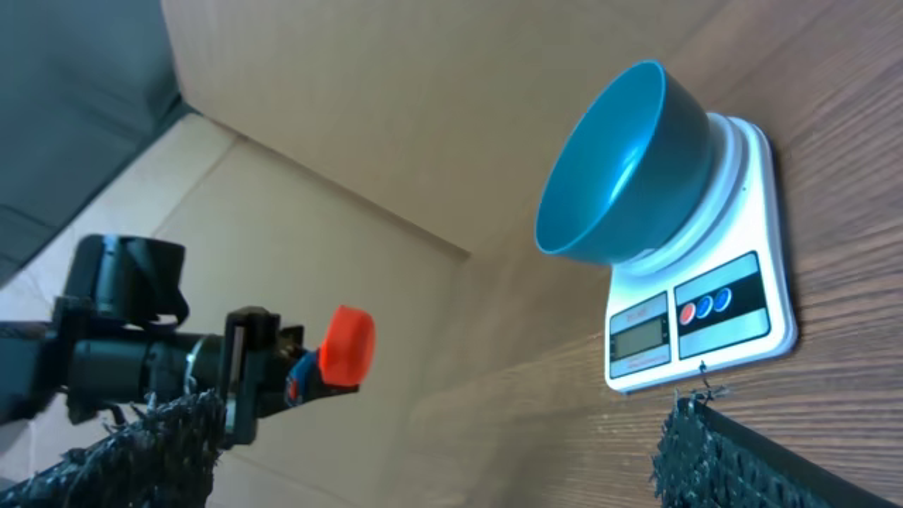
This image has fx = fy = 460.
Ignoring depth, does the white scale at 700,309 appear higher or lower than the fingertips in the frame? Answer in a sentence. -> The white scale at 700,309 is higher in the frame.
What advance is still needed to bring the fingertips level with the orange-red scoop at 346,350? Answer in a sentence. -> The forward offset of the orange-red scoop at 346,350 from the gripper's fingertips along the approach axis is 215 millimetres.
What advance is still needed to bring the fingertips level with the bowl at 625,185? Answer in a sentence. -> The forward offset of the bowl at 625,185 from the gripper's fingertips along the approach axis is 211 millimetres.
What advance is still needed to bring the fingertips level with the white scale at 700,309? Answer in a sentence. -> The forward offset of the white scale at 700,309 from the gripper's fingertips along the approach axis is 190 millimetres.
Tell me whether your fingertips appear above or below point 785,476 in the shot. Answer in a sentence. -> The fingertips appear above point 785,476 in the shot.
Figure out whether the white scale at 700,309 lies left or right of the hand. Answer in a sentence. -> To bring the tool in line with the white scale at 700,309, nudge it right.
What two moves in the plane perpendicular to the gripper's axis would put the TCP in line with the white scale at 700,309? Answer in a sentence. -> In the gripper frame, pointing the fingers straight at the white scale at 700,309 calls for a shift of 167 millimetres to the right and 90 millimetres down.
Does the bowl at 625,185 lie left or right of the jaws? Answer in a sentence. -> In the photo, the bowl at 625,185 is found to the right of the gripper.
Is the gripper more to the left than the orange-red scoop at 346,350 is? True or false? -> False
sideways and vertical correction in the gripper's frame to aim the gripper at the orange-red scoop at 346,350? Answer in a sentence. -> To line the gripper up with the orange-red scoop at 346,350 in its own frame, it should move 79 millimetres to the left and 142 millimetres down.
